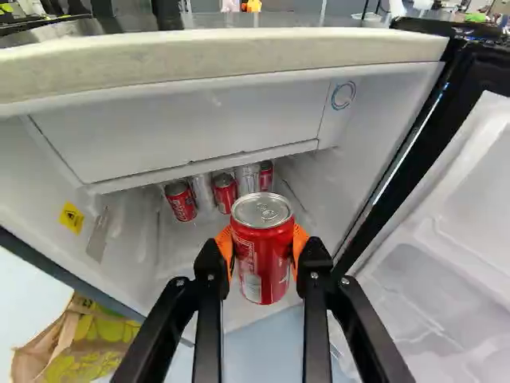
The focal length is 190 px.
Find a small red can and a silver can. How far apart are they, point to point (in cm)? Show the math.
Small red can: pixel (225, 187), depth ≈ 46.4 cm
Silver can: pixel (247, 173), depth ≈ 44.8 cm
Difference across the image ≈ 6.3 cm
Depth difference = 46.4 − 44.8 = 1.6 cm
Distance = √(difference across the image² + depth difference²) = √(6.3² + 1.6²) = 6.5 cm
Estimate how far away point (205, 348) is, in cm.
8.7
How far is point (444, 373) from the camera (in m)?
0.261
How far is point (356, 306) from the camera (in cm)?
10.6
